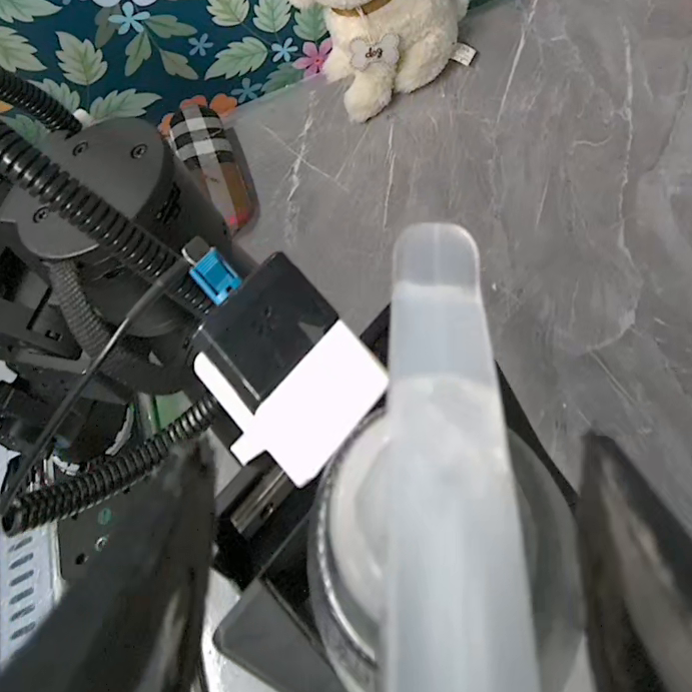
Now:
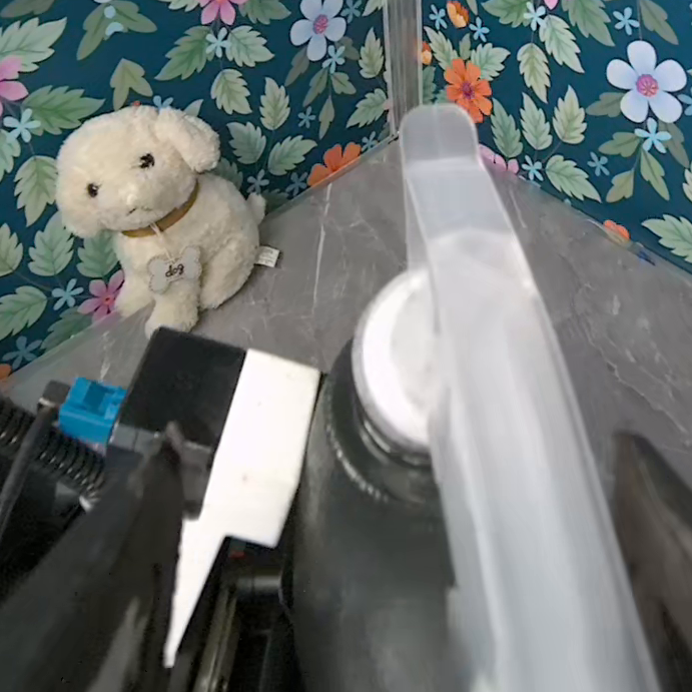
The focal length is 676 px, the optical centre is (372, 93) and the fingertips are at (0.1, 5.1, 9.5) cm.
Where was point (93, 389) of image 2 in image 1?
[221, 262]
